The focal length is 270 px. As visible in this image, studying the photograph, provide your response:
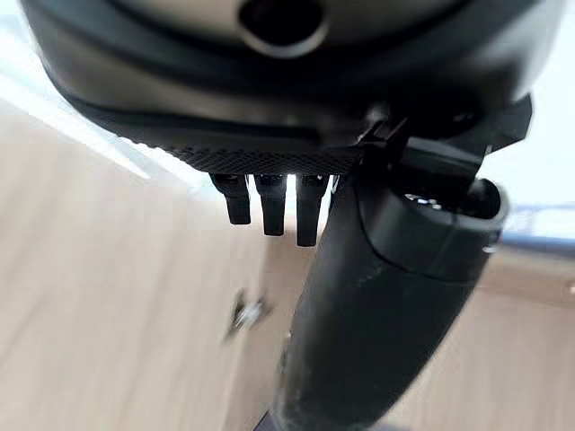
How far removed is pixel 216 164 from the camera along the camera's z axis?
8.5 cm

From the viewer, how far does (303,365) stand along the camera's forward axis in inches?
3.38

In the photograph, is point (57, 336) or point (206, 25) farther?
point (57, 336)

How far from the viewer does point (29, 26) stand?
46mm

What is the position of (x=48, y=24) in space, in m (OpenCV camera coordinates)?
(-0.040, -0.032, 0.043)

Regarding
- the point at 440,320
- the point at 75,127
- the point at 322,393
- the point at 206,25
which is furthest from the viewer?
the point at 75,127

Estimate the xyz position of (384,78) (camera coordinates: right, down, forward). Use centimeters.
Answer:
(1.4, -2.5, 4.7)

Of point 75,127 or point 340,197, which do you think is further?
point 75,127

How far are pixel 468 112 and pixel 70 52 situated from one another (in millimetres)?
71

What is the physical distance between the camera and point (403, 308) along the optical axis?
6.1cm

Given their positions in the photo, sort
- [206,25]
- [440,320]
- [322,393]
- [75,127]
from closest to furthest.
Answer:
1. [206,25]
2. [440,320]
3. [322,393]
4. [75,127]

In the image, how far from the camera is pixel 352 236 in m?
0.06

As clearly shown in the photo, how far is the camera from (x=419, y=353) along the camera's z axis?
0.218 feet

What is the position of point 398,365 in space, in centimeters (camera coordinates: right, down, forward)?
(2.5, 3.5, 6.9)

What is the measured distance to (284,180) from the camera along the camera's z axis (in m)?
0.14

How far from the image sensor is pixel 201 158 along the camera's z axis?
0.268ft

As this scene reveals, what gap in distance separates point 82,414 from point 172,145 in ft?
0.83

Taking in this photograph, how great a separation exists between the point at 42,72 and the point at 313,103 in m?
0.21

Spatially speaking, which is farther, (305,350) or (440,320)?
(305,350)

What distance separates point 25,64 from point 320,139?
209mm

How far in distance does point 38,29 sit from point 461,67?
70 millimetres

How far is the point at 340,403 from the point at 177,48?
0.312ft

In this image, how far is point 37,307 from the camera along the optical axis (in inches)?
6.93
